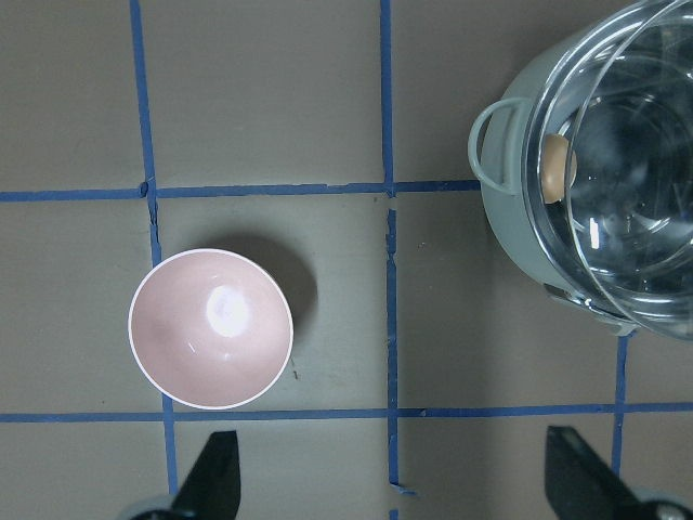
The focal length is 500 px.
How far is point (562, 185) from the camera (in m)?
0.426
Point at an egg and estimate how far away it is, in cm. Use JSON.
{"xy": [554, 156], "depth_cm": 41.9}
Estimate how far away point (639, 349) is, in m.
0.521
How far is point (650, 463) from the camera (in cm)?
53.9
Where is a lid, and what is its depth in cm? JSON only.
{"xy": [626, 206], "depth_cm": 46.6}
